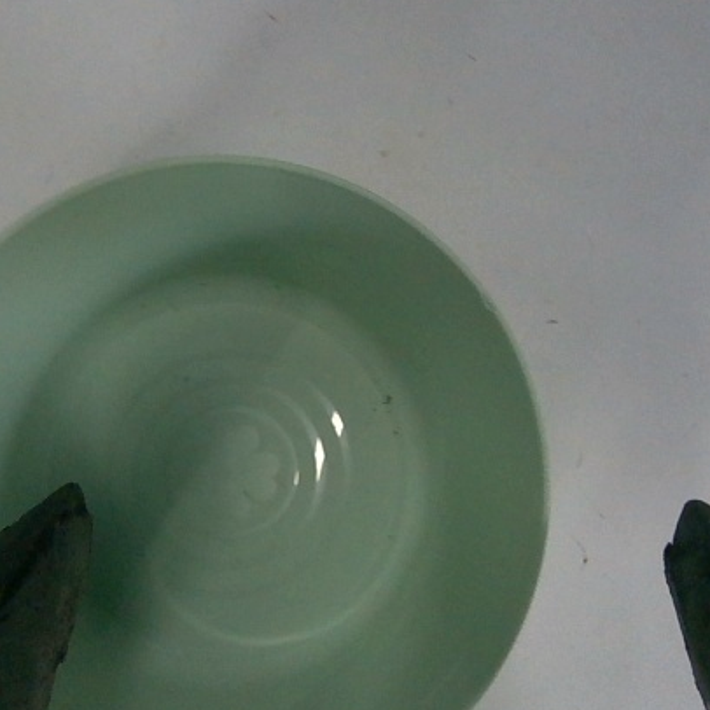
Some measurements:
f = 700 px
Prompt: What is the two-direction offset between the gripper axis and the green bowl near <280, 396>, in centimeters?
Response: left: 2.0 / down: 2.2

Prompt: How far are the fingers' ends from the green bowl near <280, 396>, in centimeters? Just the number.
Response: 6.9

